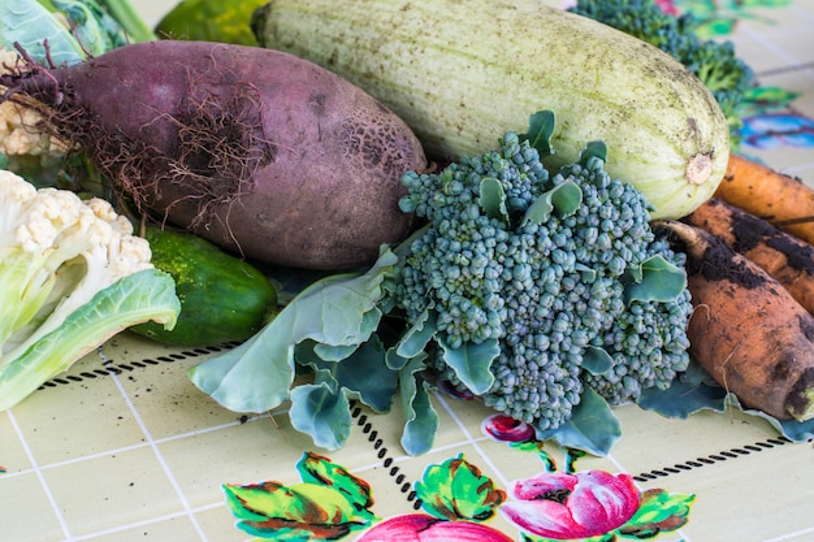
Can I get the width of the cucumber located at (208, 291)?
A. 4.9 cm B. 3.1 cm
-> A.
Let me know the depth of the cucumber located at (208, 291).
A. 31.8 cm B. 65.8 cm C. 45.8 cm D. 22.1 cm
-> B.
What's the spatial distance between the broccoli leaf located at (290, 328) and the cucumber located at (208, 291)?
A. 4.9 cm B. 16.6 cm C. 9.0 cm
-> A.
